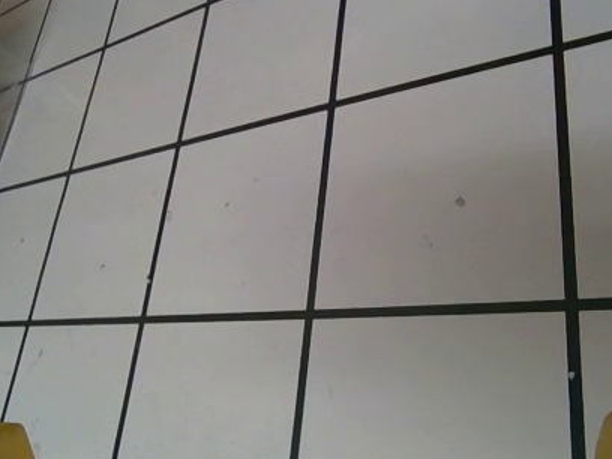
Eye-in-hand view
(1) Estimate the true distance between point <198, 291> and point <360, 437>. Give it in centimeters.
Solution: roughly 11 cm
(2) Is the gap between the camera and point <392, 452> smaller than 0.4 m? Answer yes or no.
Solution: yes
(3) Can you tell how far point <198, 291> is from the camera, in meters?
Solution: roughly 0.28 m
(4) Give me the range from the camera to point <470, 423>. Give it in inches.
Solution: roughly 8 in
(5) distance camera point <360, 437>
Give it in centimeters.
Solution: roughly 21 cm
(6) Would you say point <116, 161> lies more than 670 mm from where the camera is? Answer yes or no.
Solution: no
